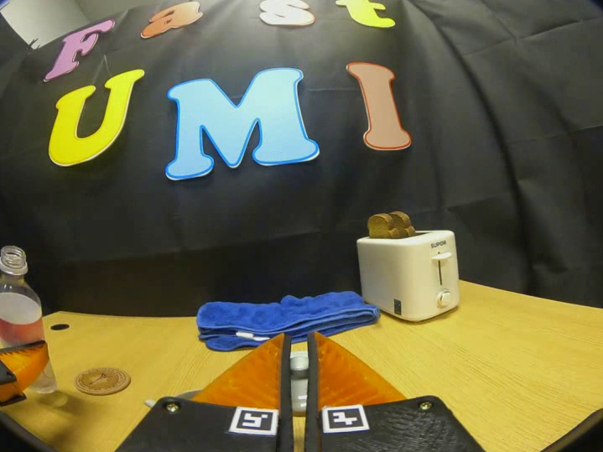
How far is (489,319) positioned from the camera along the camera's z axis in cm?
34.4

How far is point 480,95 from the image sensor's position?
58.0 cm

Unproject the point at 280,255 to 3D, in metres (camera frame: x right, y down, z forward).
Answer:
(-0.052, 0.083, 0.658)

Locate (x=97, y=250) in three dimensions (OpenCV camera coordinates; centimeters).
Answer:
(-54.6, 7.7, 56.5)

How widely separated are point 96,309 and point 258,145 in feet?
2.28

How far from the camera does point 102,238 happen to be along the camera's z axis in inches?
22.63

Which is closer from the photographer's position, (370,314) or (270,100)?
(370,314)

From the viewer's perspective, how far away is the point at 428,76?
2.449 ft

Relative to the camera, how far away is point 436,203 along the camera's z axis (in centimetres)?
72.9

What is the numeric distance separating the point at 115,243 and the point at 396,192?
78.9cm

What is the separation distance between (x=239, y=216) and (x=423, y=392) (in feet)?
1.85

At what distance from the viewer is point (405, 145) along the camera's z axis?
72.9 centimetres

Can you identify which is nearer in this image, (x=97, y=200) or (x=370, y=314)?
(x=370, y=314)

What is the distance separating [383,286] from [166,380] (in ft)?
1.42

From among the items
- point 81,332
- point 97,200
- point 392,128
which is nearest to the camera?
point 81,332

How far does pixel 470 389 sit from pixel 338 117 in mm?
748

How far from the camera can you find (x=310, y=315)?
19.07 inches

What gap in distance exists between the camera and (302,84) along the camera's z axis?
2.272ft

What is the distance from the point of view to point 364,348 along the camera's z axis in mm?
370

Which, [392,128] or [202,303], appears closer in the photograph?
[202,303]

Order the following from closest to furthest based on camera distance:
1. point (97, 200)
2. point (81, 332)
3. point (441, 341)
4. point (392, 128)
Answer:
point (441, 341) → point (81, 332) → point (97, 200) → point (392, 128)

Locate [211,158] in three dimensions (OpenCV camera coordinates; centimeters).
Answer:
(-23.0, -19.5, 63.8)

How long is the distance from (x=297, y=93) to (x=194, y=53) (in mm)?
404
